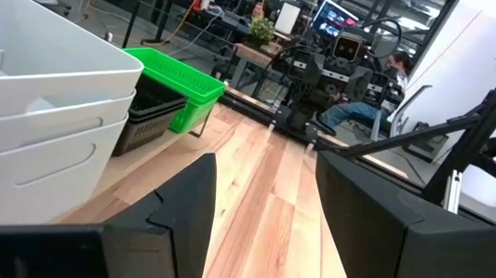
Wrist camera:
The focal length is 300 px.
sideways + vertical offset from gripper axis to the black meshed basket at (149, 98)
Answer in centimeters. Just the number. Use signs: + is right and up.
(-13.4, -6.6)

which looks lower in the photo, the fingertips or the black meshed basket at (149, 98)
the fingertips

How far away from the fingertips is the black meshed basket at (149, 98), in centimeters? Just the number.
33.7

